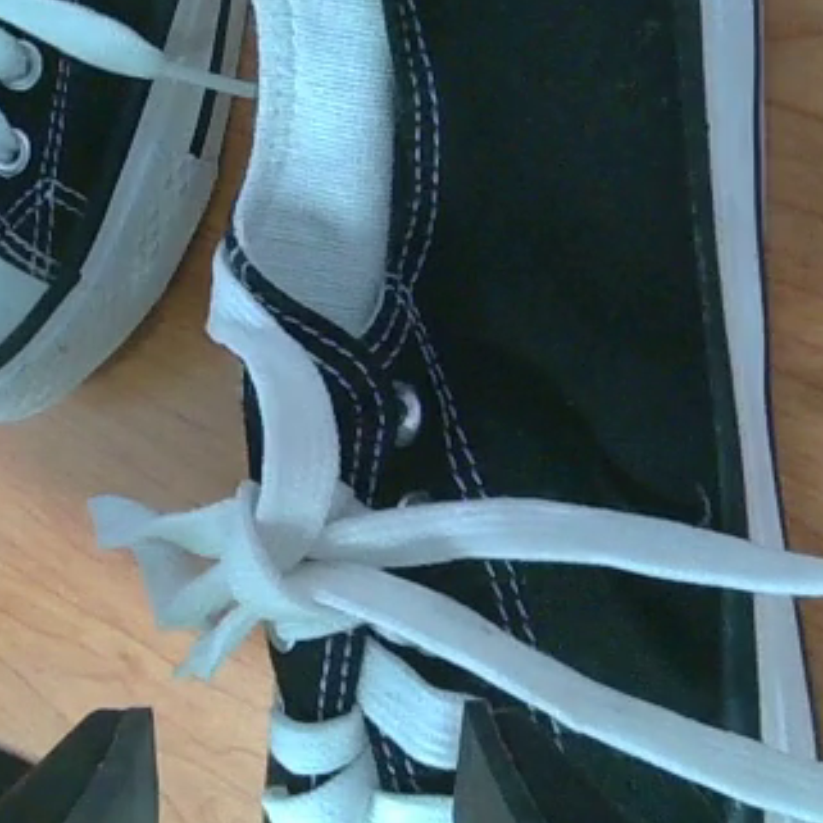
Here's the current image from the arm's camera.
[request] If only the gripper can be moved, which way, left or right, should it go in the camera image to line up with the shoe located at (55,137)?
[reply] left
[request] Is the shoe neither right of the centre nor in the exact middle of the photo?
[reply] yes
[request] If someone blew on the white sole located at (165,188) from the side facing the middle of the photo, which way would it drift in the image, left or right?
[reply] left
